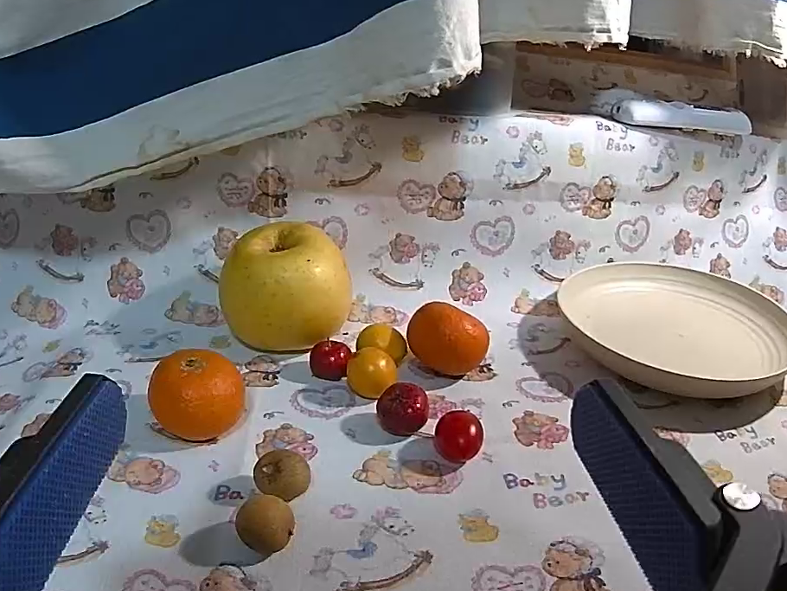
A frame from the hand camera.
<question>Quick one: the big yellow apple wider than 0.2 meters?
[A] Yes
[B] No</question>
<answer>[B] No</answer>
<question>Which side of the image would the cream plate near (x=690, y=333) move toward on its way to the big yellow apple, the left or the right?
[A] right
[B] left</question>
<answer>[B] left</answer>
